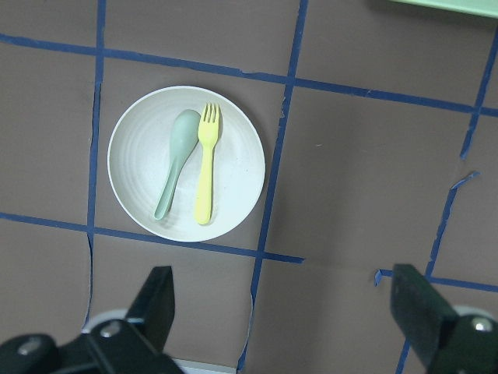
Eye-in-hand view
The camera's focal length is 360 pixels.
Operator: How far is it, along the gripper's heading, from the fingertips to the plate seen at (138, 144)?
Options: 0.321 meters | 0.055 meters | 0.178 meters | 0.099 meters
Robot: 0.321 meters
Operator: would 0.44 meters of forward travel leave the gripper short of the yellow fork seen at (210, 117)
Options: Yes | No
Robot: No
Operator: The blue tape grid seen at (99, 51) is the target. How far do I shift sideways and vertically to align?
Options: right: 0.212 meters, up: 0.141 meters | left: 0.212 meters, up: 0.141 meters | right: 0.212 meters, down: 0.141 meters | left: 0.212 meters, down: 0.141 meters
Robot: left: 0.212 meters, up: 0.141 meters
Operator: What's the forward offset of the blue tape grid seen at (99, 51) from the fingertips along the tool axis?
Options: 1.230 meters | 2.405 meters | 0.322 meters | 0.629 meters
Robot: 0.322 meters
Operator: What vertical jog, in the gripper's frame, puts the fingertips in line with the yellow fork?
Options: up: 0.061 meters | down: 0.061 meters
Robot: up: 0.061 meters
Operator: so is the yellow fork left of the tool tip or what
Options: Yes | No
Robot: Yes
Operator: Self-check: in my camera frame, up or down to aim at the plate seen at (138, 144)?
Options: up | down
Robot: up
